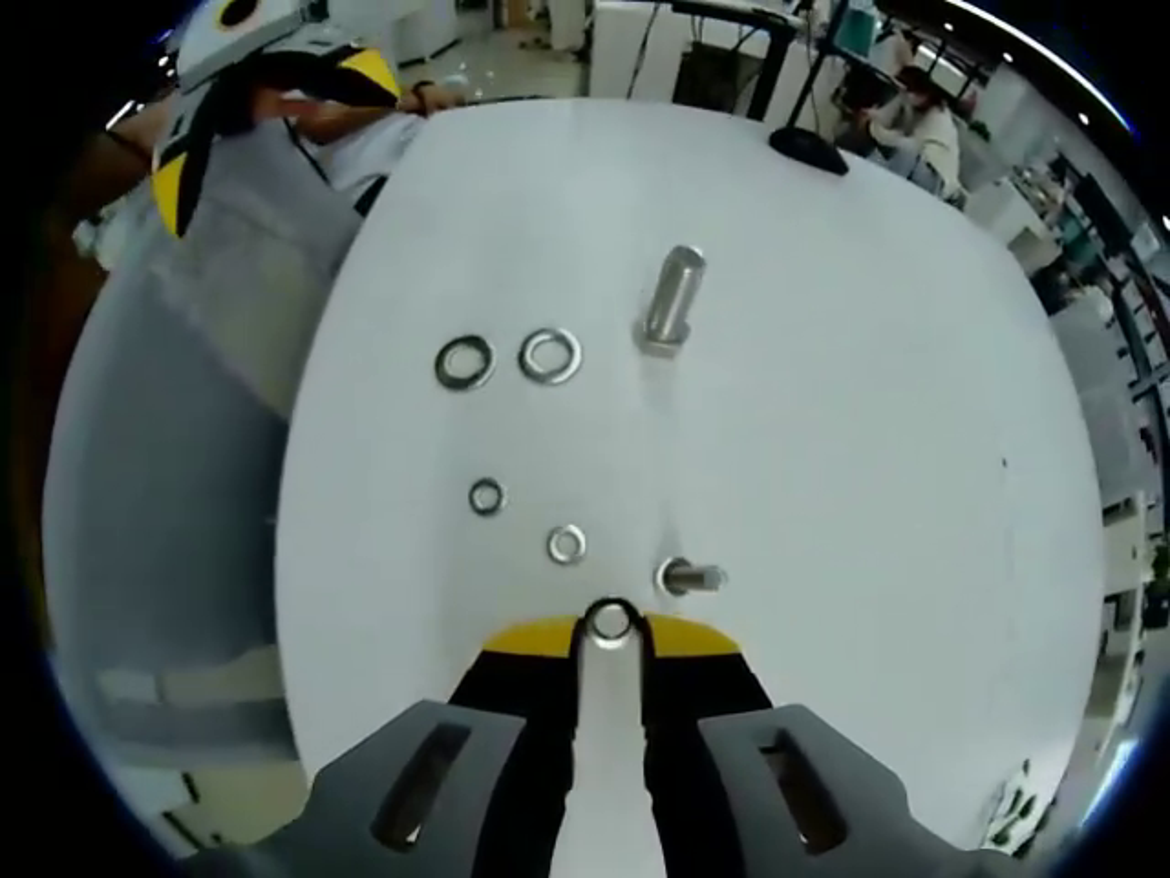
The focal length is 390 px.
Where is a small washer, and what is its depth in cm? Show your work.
Location: (545, 337)
Endpoints: (520, 356), (580, 356)
Size in pixels = 580 - 520 = 60 px
Physical size ≈ 3.4 cm
Depth = focal length × physical size / size in pixels = 390 × 3.4 / 60 = 22.1 cm
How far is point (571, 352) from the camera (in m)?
0.212
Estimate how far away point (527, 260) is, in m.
0.233
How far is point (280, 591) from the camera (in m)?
0.158
